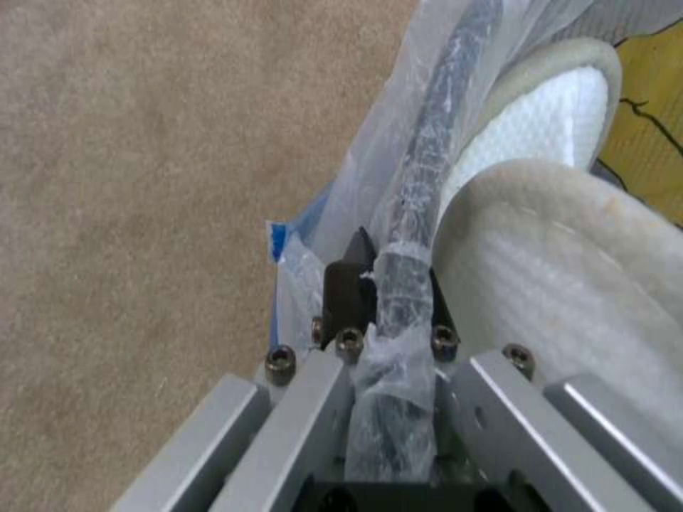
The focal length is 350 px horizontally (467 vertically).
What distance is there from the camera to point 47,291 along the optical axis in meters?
0.316

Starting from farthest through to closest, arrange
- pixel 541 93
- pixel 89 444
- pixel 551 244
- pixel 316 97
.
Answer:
pixel 316 97, pixel 89 444, pixel 541 93, pixel 551 244

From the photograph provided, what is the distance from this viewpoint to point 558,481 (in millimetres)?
62

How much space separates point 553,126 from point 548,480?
126mm

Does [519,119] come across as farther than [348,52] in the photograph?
No

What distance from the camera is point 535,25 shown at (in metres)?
0.129

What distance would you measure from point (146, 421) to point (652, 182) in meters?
0.381

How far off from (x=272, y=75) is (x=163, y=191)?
171 millimetres

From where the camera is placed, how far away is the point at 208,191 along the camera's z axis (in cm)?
37.2

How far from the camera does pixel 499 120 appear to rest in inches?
5.89

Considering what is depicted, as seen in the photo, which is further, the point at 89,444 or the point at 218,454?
the point at 89,444

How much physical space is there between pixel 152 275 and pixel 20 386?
0.120 meters

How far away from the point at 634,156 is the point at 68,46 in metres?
0.531

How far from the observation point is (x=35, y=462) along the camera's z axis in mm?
278

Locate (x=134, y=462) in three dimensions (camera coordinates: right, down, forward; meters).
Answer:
(-0.173, 0.129, 0.289)

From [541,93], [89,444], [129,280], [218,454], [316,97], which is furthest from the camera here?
[316,97]

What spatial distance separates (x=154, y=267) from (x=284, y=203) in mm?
138

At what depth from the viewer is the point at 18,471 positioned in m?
0.274

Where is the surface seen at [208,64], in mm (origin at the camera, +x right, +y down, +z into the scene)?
(-160, -176, 421)

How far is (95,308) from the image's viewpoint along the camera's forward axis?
319 millimetres

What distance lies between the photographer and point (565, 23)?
0.454 ft

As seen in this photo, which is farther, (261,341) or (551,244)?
(261,341)

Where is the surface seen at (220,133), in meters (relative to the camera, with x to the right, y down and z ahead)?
(-0.137, -0.106, 0.396)
